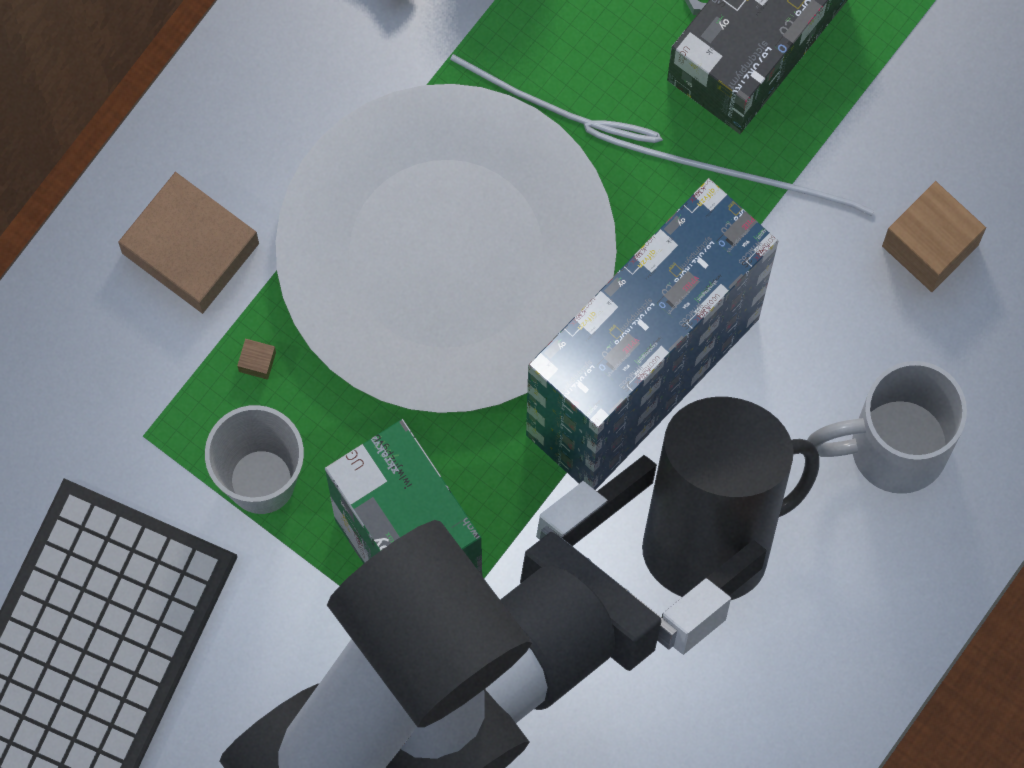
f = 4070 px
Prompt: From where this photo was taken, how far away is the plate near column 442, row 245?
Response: 2.82m

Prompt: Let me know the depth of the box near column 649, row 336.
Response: 2.60m

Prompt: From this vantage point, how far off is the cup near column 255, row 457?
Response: 2.78m

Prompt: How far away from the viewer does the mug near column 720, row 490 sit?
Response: 2.63m

